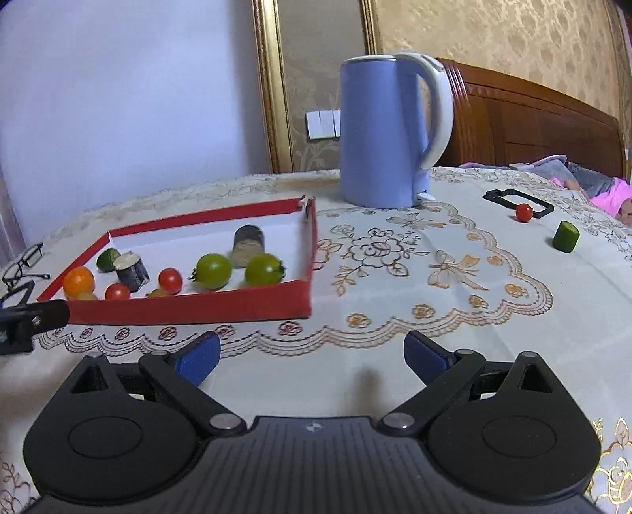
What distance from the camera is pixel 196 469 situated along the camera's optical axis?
0.131 ft

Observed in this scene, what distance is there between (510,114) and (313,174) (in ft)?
3.092

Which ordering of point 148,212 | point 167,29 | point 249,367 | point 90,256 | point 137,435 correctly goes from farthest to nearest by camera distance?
1. point 167,29
2. point 148,212
3. point 90,256
4. point 249,367
5. point 137,435

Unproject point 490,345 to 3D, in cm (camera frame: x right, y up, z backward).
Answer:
(12.5, -5.7, -17.5)

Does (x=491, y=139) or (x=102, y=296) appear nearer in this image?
(x=102, y=296)

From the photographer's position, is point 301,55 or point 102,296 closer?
point 102,296

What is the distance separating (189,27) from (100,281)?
933mm

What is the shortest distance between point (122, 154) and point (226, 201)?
0.681m

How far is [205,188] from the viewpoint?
64.4 cm

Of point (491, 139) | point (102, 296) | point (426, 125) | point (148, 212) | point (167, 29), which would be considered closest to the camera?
point (102, 296)

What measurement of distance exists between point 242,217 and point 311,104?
0.642 metres

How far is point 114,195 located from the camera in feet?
2.984

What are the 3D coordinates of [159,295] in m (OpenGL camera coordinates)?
(-0.130, -0.027, -0.228)

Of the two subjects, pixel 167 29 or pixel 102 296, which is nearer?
pixel 102 296

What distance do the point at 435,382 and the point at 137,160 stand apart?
1.115m

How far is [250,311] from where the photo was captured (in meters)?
0.221

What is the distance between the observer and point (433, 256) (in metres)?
0.289

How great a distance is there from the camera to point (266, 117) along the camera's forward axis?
820 millimetres

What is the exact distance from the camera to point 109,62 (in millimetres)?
688

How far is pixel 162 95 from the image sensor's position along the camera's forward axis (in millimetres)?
801

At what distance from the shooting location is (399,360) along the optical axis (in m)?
0.180

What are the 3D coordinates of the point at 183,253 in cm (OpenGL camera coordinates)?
(-16.0, 1.3, -34.5)

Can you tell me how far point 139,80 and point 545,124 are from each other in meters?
1.686
